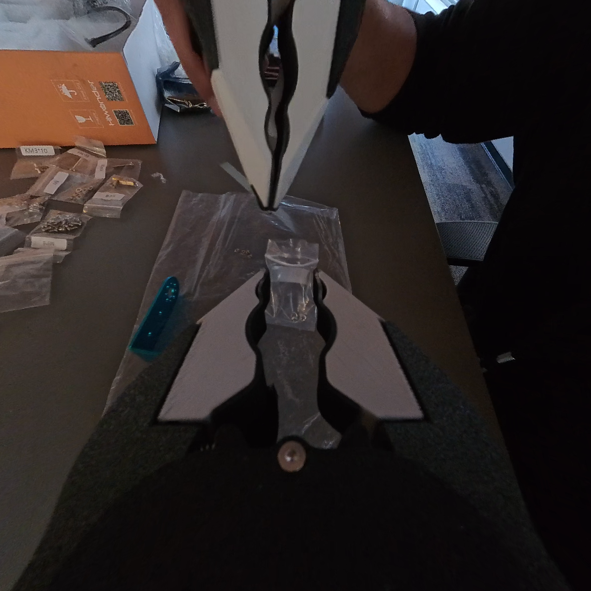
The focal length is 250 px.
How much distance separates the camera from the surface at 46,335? 18.0 cm.
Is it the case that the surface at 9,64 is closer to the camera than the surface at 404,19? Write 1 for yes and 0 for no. 1
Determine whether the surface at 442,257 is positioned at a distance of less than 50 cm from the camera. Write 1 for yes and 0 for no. 1
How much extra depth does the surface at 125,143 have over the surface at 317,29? 18.6 cm.
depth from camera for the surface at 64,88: 25.3 cm.
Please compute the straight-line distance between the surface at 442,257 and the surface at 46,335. 34.8 cm.
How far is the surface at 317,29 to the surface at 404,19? 25.1 cm.
